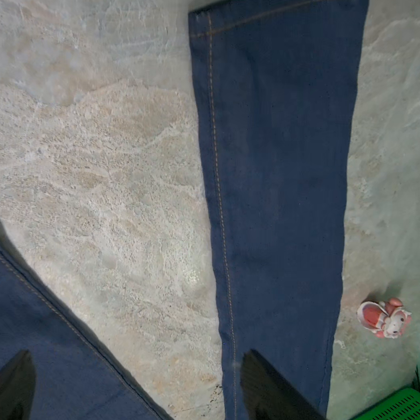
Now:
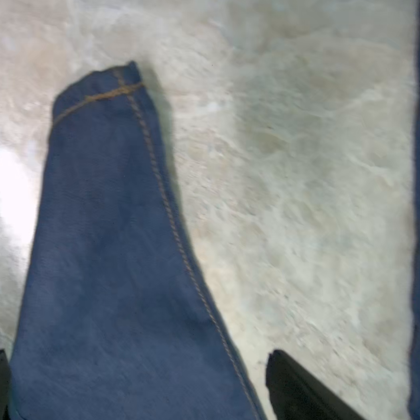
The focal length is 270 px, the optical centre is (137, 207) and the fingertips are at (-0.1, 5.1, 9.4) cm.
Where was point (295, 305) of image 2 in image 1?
[132, 291]
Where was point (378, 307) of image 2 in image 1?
[194, 280]
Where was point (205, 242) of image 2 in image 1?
[48, 263]
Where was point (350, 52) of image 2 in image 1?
[147, 99]
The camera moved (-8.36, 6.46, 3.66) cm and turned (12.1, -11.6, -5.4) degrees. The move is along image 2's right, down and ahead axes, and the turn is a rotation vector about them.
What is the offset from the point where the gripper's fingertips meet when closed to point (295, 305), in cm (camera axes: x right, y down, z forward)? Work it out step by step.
In image 1: (132, 291)
Lens distortion: small
Without the rotation = (132, 291) rotated by (-12.1, 11.6, 5.4) degrees = (178, 363)
Parallax in x = 178 − 295 = -117 px
Pixels from centre = 178 − 137 = 41 px
Depth = (focal length × move right − pixels from centre × move ahead) ÷ parallax = (270 × (-8.36) − 41 × 3.66) ÷ (-117) = (-2257.2 − 150.06) ÷ (-117) = -2407.26 ÷ (-117) = 20.6 cm
Right of the camera ≈ 12.1 cm
Down from the camera ≈ 6.9 cm
From the fingertips = (right, down, depth) − fingertips = (12.1, 6.9, 20.6) − (-0.1, 5.1, 9.4) = (12.2, 1.8, 11.2) cm
Between the fingers? no
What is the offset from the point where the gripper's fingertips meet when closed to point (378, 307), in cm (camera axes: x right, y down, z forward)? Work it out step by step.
In image 1: (194, 280)
Lens distortion: small
Without the rotation = (194, 280) rotated by (-12.1, 11.6, 5.4) degrees = (251, 363)
Parallax in x = 251 − 378 = -127 px
Pixels from centre = 251 − 137 = 114 px
Depth = (focal length × move right − pixels from centre × move ahead) ÷ parallax = (270 × (-8.36) − 114 × 3.66) ÷ (-127) = (-2257.2 − 417.24) ÷ (-127) = -2674.44 ÷ (-127) = 21.1 cm
Right of the camera ≈ 18.9 cm
Down from the camera ≈ 7.3 cm
From the fingertips = (right, down, depth) − fingertips = (18.9, 7.3, 21.1) − (-0.1, 5.1, 9.4) = (19.0, 2.2, 11.7) cm
Between the fingers? no
